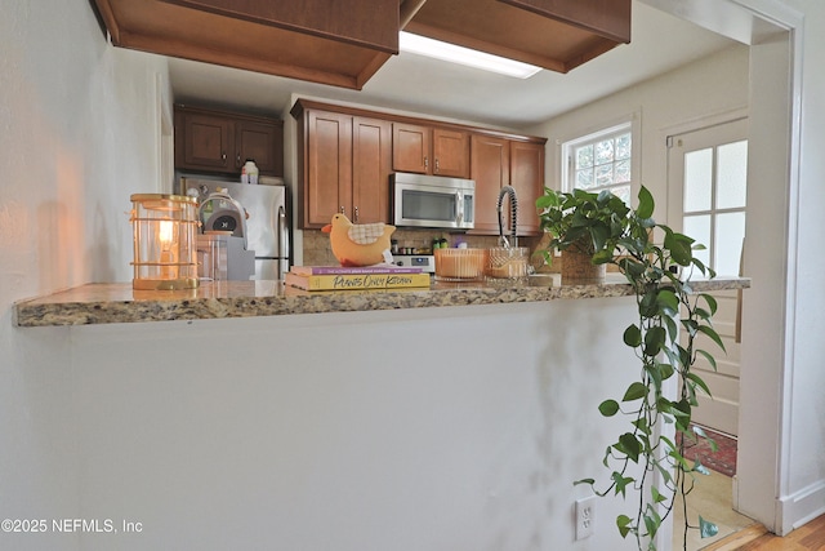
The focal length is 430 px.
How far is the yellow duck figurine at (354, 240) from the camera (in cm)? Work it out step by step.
Edges: (321, 229), (396, 229)
Physical span ≈ 15.6 cm
Span in the image = 396 - 321 = 75 px
Depth = focal length × physical span / span in the image = 430 × 15.6 / 75 = 89.4 cm
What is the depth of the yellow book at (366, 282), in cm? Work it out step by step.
Edges: (285, 282), (430, 282)
Physical span ≈ 27.1 cm
Span in the image = 430 - 285 = 145 px
Depth = focal length × physical span / span in the image = 430 × 27.1 / 145 = 80.4 cm
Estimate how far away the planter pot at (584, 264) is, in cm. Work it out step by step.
Edges: (560, 265), (606, 265)
Physical span ≈ 13.1 cm
Span in the image = 606 - 560 = 46 px
Depth = focal length × physical span / span in the image = 430 × 13.1 / 46 = 122.5 cm
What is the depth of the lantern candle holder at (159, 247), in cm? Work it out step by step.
Edges: (164, 194), (164, 290)
Physical span ≈ 18.1 cm
Span in the image = 290 - 194 = 96 px
Depth = focal length × physical span / span in the image = 430 × 18.1 / 96 = 81.1 cm
